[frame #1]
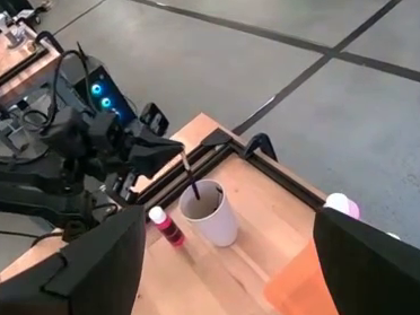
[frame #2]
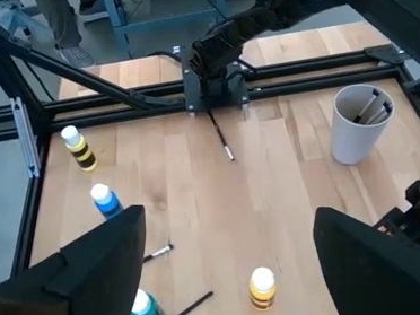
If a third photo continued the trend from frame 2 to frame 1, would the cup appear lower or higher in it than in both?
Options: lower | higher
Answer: lower
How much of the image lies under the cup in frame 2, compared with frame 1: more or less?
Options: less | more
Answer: more
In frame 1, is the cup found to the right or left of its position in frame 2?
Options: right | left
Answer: left
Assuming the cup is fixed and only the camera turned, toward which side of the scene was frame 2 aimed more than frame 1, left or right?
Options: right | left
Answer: left
